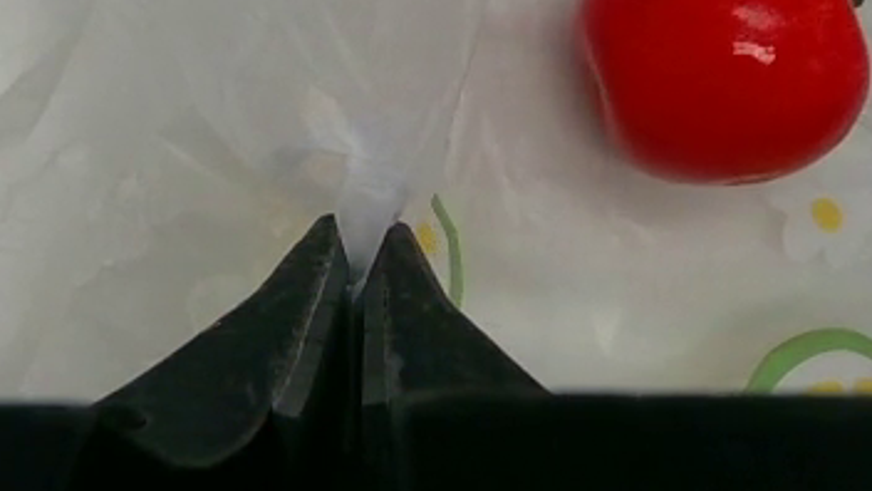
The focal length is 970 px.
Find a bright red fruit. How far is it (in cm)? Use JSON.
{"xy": [722, 40], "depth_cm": 22.2}
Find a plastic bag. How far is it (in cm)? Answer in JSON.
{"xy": [115, 16], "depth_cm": 24.4}
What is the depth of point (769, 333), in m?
0.256
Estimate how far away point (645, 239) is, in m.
0.256
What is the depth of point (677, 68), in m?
0.226
